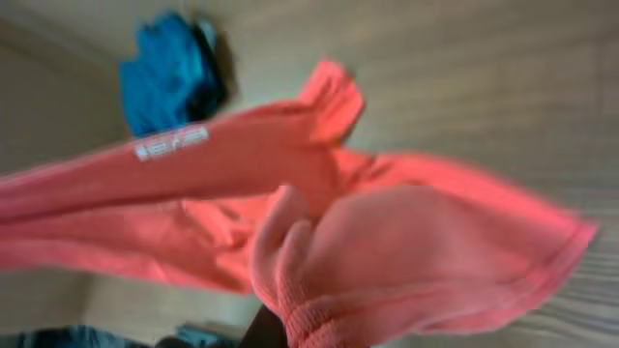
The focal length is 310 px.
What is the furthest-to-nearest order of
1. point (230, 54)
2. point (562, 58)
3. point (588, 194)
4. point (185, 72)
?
1. point (230, 54)
2. point (185, 72)
3. point (562, 58)
4. point (588, 194)

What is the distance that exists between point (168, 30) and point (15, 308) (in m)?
0.732

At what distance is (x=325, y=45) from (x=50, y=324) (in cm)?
93.7

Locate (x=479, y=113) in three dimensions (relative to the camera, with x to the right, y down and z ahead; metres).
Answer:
(0.254, -0.087, 0.458)

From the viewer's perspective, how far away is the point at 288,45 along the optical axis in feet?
2.213

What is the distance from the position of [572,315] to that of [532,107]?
263 millimetres

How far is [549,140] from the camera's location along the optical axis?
0.408 m

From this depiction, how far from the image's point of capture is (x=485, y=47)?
1.558 ft

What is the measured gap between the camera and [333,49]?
61.5cm

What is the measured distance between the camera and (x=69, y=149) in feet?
2.723

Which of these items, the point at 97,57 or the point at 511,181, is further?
the point at 97,57

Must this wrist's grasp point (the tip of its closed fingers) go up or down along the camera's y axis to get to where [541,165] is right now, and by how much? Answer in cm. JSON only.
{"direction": "up", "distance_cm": 4.4}

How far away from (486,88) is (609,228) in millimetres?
231

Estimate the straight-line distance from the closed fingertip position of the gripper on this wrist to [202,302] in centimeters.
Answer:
62.1

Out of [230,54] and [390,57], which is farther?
[230,54]

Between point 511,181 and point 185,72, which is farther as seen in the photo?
point 185,72

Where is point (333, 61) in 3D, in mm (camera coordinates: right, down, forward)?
(52, -217, 609)

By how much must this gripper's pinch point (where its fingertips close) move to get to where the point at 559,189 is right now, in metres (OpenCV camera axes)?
(0.319, -0.013, 0.296)

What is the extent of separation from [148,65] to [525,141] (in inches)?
30.41

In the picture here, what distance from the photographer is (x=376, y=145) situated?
20.65 inches

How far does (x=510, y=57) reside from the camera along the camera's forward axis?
454 millimetres

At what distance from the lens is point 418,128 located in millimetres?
498

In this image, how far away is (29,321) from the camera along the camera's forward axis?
742 mm

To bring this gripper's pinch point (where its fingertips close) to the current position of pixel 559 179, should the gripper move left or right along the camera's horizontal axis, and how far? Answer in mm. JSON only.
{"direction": "right", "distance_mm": 321}

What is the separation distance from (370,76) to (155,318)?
2.229 ft

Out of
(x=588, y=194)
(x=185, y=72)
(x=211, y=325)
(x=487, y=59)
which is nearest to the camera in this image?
(x=588, y=194)

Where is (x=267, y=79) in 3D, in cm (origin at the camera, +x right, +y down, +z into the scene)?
(-8.5, -20.3, 68.4)
